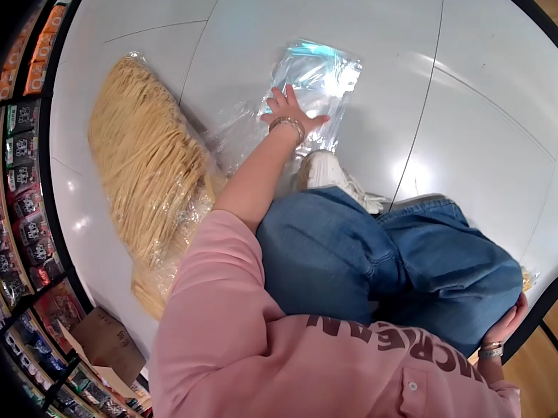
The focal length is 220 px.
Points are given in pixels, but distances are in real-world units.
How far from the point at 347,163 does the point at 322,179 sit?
0.110 meters

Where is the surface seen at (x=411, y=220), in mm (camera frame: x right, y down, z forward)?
(281, 25, 416)

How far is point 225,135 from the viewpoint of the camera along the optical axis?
47.7cm

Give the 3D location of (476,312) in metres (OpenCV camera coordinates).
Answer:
(0.337, 0.188, 0.239)

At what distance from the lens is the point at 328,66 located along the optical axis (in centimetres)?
40.5

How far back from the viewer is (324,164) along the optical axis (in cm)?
39.9

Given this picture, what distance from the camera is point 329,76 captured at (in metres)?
0.414

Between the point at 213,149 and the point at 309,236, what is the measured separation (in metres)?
0.323

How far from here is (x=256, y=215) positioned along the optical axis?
0.293 metres

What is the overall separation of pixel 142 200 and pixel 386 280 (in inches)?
21.04

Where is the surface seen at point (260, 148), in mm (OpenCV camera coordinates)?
(-31, -96, 347)

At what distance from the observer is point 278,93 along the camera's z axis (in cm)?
43.8

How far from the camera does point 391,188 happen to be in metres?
0.464

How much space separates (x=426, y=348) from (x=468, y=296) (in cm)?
16.1

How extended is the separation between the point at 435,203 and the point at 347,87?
1.082 feet

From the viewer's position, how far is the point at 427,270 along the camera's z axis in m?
0.340

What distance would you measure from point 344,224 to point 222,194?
17.1 centimetres

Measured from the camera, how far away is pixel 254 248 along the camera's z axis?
256 mm
